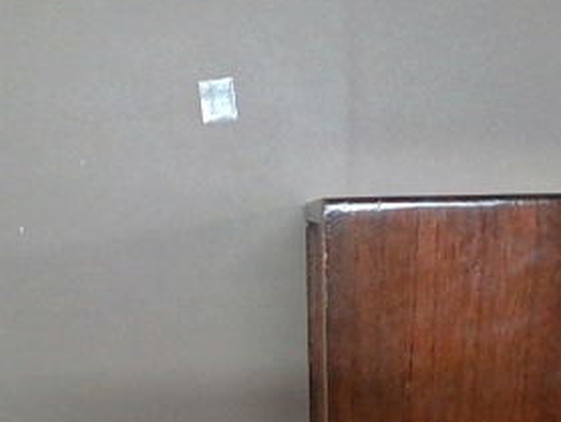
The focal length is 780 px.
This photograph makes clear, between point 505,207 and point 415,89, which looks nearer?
point 505,207

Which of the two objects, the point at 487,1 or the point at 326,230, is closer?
the point at 326,230

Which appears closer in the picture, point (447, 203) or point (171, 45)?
point (447, 203)

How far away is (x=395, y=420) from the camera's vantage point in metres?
0.35

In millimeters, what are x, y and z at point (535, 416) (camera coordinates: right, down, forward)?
(117, 94, 348)

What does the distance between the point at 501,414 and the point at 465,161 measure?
25.1 cm

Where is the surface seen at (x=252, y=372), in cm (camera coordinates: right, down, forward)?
(-2.0, 11.7, 55.6)

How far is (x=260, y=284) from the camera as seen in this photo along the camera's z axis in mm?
557

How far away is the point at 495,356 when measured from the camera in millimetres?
347

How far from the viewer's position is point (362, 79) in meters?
0.56

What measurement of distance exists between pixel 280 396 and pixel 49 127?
25.2cm

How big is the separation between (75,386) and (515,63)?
1.281 ft

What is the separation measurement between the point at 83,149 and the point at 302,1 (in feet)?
0.61

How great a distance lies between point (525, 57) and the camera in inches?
22.17

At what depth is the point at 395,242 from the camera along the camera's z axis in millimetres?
347

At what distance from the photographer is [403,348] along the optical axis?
1.137 ft

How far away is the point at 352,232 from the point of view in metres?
0.35

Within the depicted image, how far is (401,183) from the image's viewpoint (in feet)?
1.84

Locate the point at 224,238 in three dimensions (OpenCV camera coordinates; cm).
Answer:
(-4.0, 2.0, 55.7)

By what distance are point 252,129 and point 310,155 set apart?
1.77 inches

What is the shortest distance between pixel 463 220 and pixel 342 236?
0.05m
